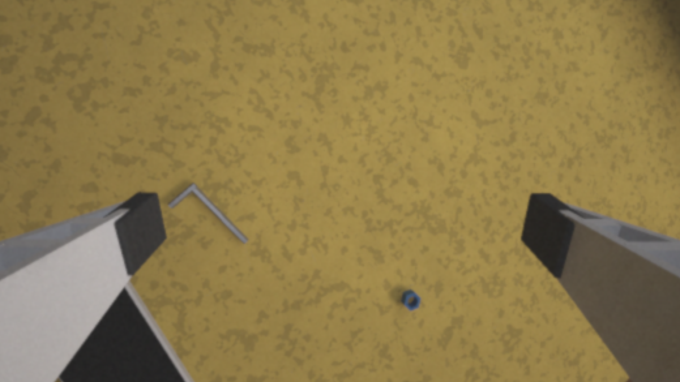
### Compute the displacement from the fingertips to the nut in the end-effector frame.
Move the gripper 0.071 m to the right, 0.198 m down and 0.166 m forward.

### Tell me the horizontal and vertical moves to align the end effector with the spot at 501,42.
Approximately 0.176 m to the right and 0.049 m up.

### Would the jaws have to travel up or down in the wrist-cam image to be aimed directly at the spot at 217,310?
Down in the wrist-cam view.

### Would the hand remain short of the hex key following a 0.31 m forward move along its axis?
no

